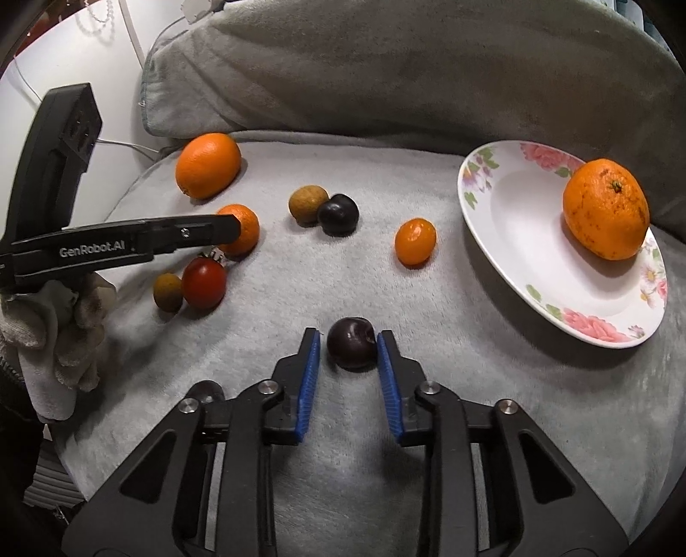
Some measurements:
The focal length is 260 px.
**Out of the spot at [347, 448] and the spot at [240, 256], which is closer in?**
the spot at [347, 448]

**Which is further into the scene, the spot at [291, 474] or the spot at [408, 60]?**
the spot at [408, 60]

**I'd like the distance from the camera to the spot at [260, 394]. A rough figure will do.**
3 inches

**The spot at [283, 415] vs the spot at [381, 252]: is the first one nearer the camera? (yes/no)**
yes

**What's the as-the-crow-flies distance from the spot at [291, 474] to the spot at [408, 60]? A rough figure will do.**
11 inches

